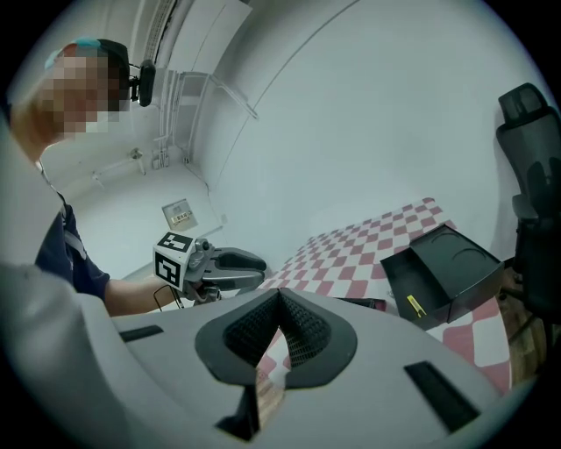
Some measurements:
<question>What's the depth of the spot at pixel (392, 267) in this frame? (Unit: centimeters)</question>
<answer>approximately 34.2 cm</answer>
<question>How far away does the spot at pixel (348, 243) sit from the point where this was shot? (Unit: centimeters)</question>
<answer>approximately 72.9 cm</answer>
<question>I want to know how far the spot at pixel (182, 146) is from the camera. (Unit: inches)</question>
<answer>approximately 74.7 in</answer>
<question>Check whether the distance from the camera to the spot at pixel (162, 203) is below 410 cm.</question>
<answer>yes</answer>
